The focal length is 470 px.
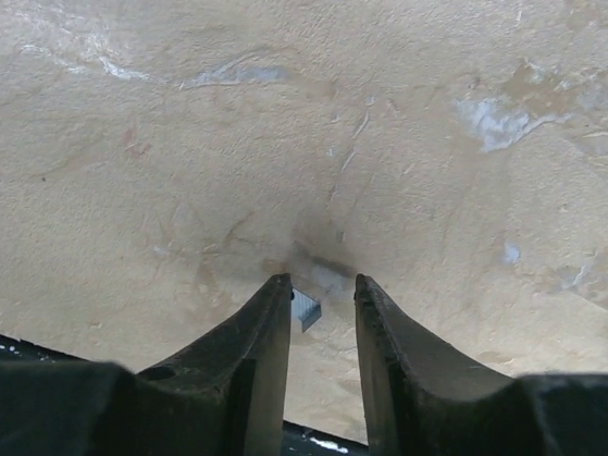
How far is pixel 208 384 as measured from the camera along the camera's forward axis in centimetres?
6.7

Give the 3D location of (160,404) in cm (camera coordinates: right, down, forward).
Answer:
(-1.3, 1.5, 4.2)

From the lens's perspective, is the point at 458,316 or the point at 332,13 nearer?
the point at 332,13

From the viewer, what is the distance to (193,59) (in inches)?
4.66

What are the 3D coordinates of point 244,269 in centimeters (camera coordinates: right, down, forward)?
(-1.9, 1.3, 15.3)

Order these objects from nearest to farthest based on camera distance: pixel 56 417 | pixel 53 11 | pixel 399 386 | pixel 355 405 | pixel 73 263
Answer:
1. pixel 56 417
2. pixel 399 386
3. pixel 53 11
4. pixel 73 263
5. pixel 355 405

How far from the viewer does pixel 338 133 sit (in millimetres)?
130

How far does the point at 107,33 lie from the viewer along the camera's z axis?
0.377 ft

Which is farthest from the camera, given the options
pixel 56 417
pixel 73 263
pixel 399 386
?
pixel 73 263

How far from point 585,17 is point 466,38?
3.1cm

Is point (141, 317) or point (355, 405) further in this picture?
point (355, 405)

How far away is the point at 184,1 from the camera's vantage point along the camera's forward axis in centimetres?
11.2

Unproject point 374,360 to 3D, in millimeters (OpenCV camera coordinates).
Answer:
(14, 27, 95)

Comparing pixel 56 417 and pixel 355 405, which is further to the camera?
pixel 355 405

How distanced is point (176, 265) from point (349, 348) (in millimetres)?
69

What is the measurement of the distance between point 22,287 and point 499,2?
0.16 metres

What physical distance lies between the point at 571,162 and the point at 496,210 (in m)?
0.03

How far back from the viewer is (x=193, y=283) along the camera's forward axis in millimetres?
155

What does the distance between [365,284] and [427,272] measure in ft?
0.11

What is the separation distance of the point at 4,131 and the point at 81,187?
23mm

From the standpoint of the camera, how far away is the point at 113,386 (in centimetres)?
3.5

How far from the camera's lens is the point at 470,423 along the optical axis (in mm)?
43

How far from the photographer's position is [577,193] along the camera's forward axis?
0.14 m
